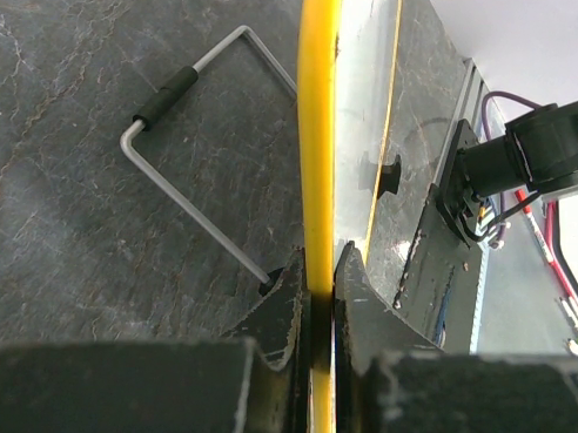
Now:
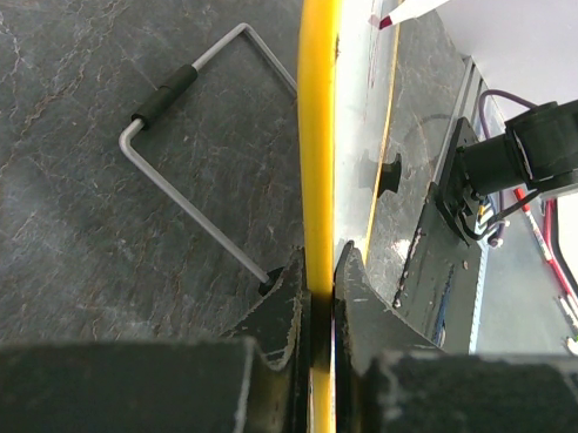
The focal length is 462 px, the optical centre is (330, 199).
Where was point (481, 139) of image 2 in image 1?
[481, 140]
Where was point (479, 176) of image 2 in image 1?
[480, 178]
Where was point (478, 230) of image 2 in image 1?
[479, 232]
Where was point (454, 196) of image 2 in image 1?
[454, 198]
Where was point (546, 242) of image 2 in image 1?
[548, 244]
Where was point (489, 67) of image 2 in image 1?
[490, 69]
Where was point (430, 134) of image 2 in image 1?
[430, 136]
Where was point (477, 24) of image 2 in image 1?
[478, 26]
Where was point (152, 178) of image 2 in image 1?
[151, 179]
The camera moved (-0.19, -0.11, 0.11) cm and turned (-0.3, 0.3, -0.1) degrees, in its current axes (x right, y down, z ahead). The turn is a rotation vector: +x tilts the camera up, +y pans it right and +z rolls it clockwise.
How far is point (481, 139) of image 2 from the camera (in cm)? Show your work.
Same point in image 1: (481, 140)
Lens distortion: small
Without the rotation = (481, 140) rotated by (0.3, -0.3, 0.1) degrees = (479, 138)
Disparity in x = 479 − 481 = -2 px, too small to triangulate
Depth ≈ 68.4 cm
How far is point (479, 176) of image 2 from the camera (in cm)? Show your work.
Same point in image 1: (480, 178)
Lens distortion: small
Without the rotation = (480, 178) rotated by (0.3, -0.3, 0.1) degrees = (477, 176)
Disparity in x = 477 − 479 = -2 px, too small to triangulate
Depth ≈ 52.6 cm
